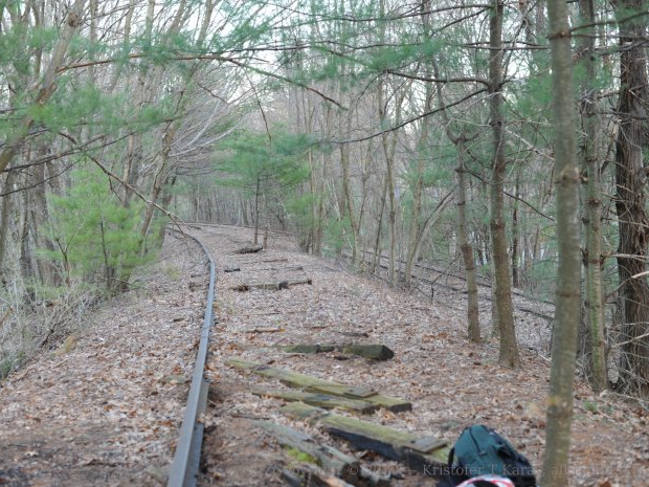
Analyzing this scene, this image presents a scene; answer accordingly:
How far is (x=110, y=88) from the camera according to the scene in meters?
14.0

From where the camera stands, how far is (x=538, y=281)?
16277mm

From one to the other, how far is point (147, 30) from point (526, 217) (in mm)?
12290

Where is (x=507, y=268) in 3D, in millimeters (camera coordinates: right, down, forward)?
(2408, 331, 8715)

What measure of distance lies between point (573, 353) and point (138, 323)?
8.79 meters

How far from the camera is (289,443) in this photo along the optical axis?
4986 millimetres

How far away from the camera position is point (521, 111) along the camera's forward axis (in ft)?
28.6

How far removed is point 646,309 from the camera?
909 cm

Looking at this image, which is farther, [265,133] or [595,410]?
[265,133]

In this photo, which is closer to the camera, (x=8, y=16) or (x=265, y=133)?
(x=8, y=16)

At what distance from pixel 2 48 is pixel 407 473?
5965 mm

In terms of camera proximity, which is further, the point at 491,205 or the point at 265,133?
the point at 265,133

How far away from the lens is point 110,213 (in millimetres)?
14354

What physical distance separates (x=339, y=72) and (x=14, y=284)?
757 centimetres

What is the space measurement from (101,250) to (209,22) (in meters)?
5.86

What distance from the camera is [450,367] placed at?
27.2 ft

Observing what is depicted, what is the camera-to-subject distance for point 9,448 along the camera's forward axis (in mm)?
5172

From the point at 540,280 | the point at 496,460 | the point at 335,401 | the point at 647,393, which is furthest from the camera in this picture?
the point at 540,280

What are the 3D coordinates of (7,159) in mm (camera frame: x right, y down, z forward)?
(-3644, -964, 7561)

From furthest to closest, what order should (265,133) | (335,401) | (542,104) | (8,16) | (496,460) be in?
(265,133) → (8,16) → (542,104) → (335,401) → (496,460)

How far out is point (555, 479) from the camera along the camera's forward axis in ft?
13.1

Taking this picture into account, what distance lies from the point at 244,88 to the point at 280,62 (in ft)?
44.9

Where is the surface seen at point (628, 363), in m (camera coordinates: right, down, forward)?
(4.20, 1.66, 9.14)
